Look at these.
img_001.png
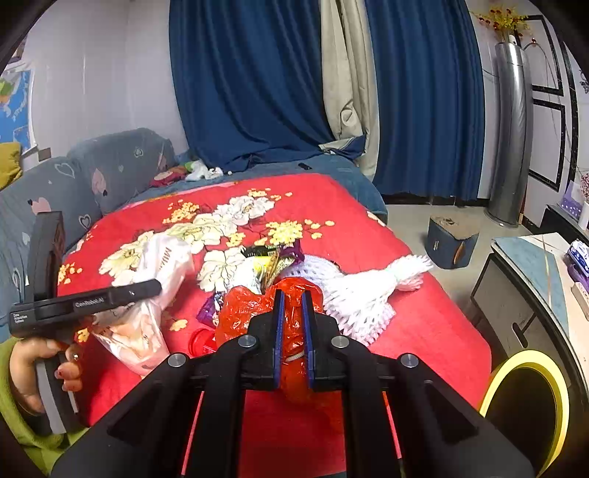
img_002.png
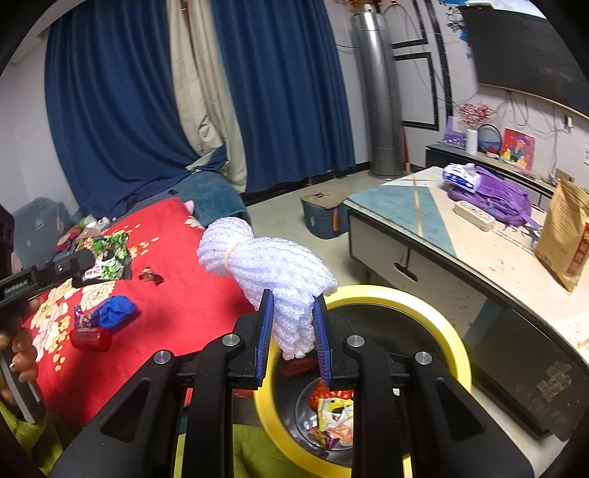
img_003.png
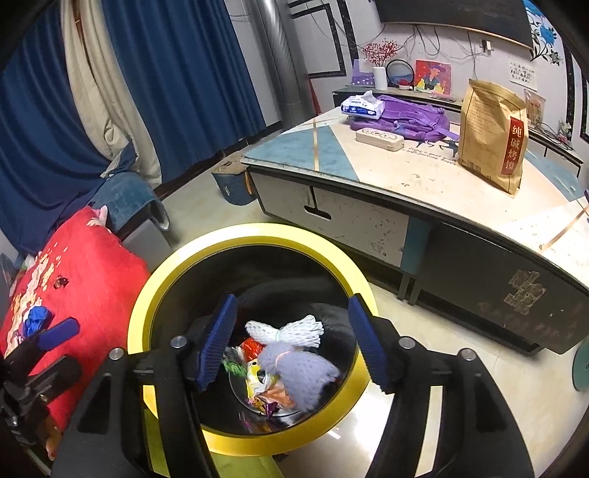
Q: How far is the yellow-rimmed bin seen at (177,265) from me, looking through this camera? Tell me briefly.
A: About 0.263 metres from the camera.
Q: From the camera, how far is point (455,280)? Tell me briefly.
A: Roughly 0.447 metres.
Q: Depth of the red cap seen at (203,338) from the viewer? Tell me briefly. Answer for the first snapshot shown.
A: Approximately 0.191 metres.
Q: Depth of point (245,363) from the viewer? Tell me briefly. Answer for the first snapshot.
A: 0.070 metres or so.
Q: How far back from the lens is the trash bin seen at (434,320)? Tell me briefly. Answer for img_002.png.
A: Close to 0.259 metres.
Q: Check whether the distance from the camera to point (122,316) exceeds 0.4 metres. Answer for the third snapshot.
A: no
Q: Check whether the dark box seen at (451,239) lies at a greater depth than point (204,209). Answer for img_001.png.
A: yes
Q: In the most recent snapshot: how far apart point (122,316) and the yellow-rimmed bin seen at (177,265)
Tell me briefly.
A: About 0.100 metres, straight-line.
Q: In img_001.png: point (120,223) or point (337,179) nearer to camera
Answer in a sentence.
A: That would be point (120,223).
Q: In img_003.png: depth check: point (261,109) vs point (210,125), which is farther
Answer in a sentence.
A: Point (261,109) is the farther one.
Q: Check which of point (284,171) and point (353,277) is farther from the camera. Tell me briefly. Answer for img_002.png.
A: point (284,171)
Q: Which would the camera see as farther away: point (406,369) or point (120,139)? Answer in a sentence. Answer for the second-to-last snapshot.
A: The farther one is point (120,139).
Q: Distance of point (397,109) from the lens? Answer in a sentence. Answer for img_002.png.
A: It's about 1.744 metres away.
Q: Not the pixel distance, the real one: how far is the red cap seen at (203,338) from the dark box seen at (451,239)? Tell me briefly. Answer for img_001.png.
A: ~1.242 metres
